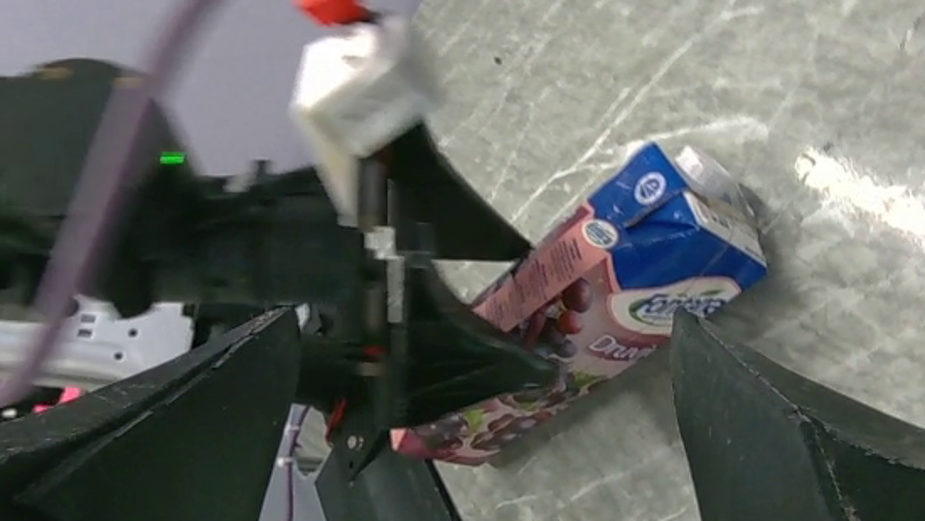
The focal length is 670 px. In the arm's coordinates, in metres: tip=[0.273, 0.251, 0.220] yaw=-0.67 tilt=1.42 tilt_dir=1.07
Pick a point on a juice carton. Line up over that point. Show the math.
Juice carton: at (663, 241)
Where the gripper would land: (867, 439)
Error right in the image ≈ -0.042 m
Error up in the image ≈ 0.084 m
Image right, in the arm's axes = (cos(yaw), sin(yaw)) = (cos(-0.67), sin(-0.67)) = (0.784, -0.621)
Image up, in the arm's axes = (-sin(yaw), cos(yaw)) = (0.621, 0.784)
Move = error right × image right + error up × image up = -0.042 × (0.784, -0.621) + 0.084 × (0.621, 0.784) = (0.019, 0.092) m
New position = tip + move = (0.273, 0.251) + (0.019, 0.092) = (0.292, 0.343) m
Distance to move = √(0.019² + 0.092²) = 0.094 m
Lined up already (within 0.02 m)? 0.094 ≥ 0.02, so no
